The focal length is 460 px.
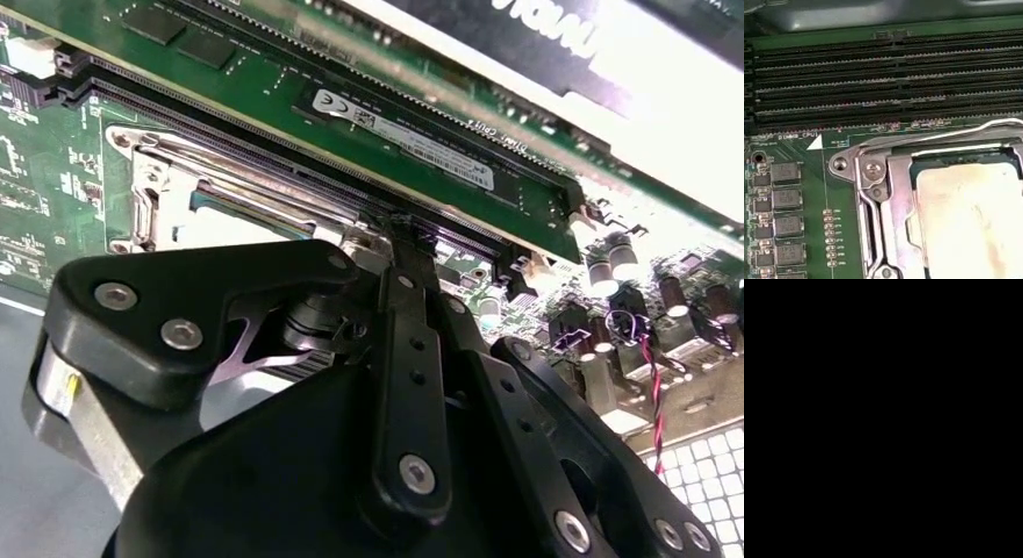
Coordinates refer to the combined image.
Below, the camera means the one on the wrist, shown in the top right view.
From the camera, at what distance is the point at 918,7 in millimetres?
200

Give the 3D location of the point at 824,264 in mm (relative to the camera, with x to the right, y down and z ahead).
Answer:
(-22, 46, 168)

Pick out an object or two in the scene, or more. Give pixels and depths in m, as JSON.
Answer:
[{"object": "cpu cover", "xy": [886, 206], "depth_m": 0.172}]

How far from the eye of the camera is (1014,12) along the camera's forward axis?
8.33 inches

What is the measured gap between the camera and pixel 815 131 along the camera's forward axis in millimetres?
186

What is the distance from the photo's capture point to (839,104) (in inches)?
7.49

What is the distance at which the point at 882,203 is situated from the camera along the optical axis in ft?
0.572

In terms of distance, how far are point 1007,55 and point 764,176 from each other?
0.113 m

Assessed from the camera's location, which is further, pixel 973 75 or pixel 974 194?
pixel 973 75

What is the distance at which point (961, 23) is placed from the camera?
0.207 meters

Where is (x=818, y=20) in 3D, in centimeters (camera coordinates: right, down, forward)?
(-2.9, -5.3, 20.1)

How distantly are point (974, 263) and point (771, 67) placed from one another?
11.1 cm

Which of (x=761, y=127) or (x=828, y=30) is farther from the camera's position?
(x=828, y=30)

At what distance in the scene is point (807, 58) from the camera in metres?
0.191

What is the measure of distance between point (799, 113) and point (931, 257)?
0.075 meters

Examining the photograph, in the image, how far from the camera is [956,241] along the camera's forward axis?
16.8 centimetres
